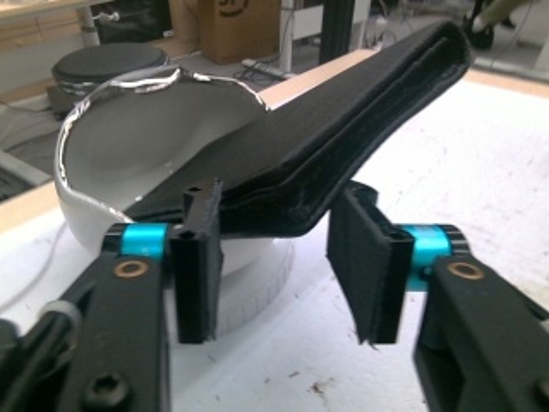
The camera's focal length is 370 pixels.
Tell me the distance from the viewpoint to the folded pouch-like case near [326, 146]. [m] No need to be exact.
approximately 0.10 meters
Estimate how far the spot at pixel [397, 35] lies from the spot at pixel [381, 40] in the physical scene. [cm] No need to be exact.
approximately 24 centimeters
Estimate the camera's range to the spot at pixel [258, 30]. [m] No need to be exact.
approximately 2.48 meters
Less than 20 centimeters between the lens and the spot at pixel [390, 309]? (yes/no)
yes
